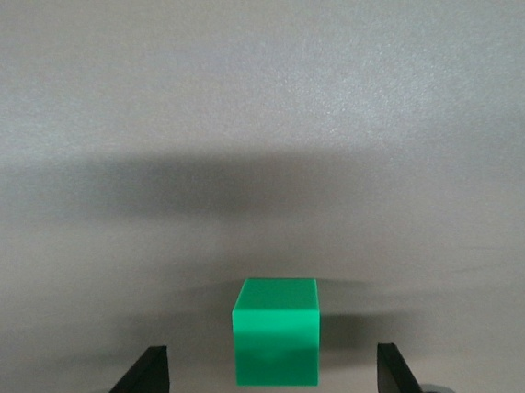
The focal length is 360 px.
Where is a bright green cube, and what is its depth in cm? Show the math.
Position in the image: (276, 345)
Edges: (276, 278), (276, 386)
Size in the image = 386 - 278 = 108 px
True size ≈ 4.7 cm
Depth = focal length · true size / size in the image = 360 · 4.7 / 108 = 15.7 cm
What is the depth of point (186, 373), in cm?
18.4
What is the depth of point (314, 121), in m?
0.15
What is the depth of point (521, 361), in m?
0.18
